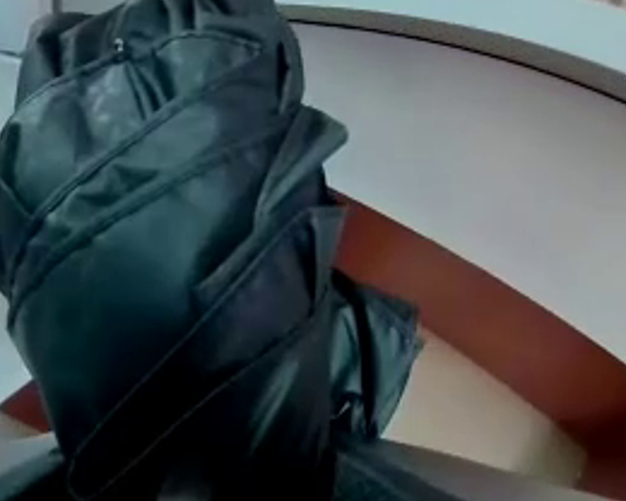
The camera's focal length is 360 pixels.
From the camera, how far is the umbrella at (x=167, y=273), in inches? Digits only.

2.9

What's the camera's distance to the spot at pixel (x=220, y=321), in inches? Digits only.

3.1

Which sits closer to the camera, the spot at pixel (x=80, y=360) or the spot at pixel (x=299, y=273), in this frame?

spot at pixel (x=80, y=360)

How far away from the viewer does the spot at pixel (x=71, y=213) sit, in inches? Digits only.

2.7

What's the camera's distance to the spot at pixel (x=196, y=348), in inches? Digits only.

3.0

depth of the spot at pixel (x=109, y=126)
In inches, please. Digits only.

2.9

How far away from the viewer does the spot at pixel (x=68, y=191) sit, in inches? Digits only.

2.7

